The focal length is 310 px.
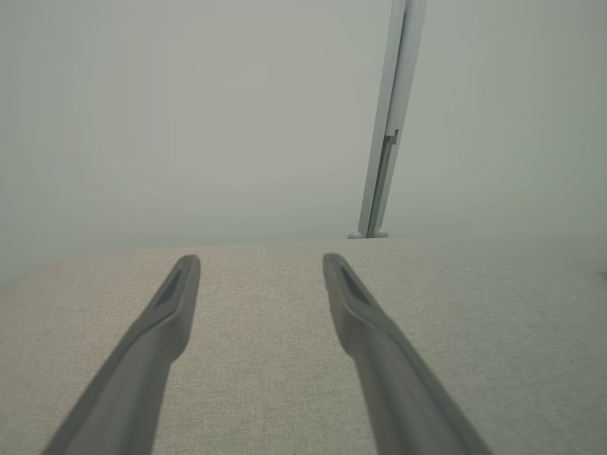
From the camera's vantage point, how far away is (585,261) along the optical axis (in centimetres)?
53.0

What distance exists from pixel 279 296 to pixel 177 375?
147mm

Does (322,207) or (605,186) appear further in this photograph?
(605,186)

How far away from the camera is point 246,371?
267 mm

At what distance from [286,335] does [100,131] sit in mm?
607

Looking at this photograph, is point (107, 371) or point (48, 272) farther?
point (48, 272)

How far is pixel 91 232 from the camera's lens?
69.2 centimetres

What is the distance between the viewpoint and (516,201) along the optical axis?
0.93 meters

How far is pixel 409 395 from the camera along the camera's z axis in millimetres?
63

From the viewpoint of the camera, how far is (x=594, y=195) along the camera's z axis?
97.0 centimetres

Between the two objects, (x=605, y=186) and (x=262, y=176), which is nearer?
(x=262, y=176)

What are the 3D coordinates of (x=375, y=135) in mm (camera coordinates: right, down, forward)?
(169, -220, 770)

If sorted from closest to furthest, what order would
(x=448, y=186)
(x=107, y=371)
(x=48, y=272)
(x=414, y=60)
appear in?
1. (x=107, y=371)
2. (x=48, y=272)
3. (x=414, y=60)
4. (x=448, y=186)

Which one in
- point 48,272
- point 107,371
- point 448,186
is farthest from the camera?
point 448,186

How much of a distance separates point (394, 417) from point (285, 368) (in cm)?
23.4

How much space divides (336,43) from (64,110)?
22.96 inches

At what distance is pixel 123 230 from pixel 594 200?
52.38 inches

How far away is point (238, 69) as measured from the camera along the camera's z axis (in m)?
0.64

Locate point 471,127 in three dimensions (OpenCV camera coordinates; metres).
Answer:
(0.412, -0.246, 0.813)

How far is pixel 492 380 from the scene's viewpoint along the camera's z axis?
28.6 cm

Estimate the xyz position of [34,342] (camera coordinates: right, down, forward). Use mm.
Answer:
(-278, 119, 277)

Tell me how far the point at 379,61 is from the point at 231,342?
67.0 centimetres

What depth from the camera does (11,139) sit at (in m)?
0.57
